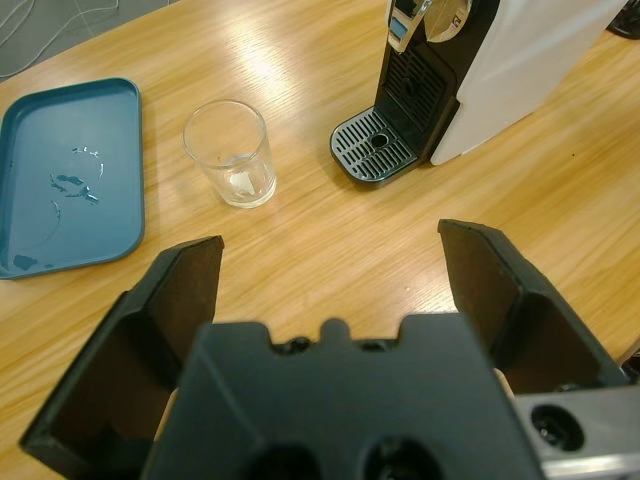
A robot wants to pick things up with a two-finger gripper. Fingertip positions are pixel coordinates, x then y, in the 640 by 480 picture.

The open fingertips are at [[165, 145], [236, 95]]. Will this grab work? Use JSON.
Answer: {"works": false, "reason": "slips"}

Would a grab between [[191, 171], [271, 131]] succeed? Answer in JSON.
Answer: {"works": true}

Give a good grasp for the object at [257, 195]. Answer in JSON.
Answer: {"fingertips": [[186, 167], [275, 134]]}

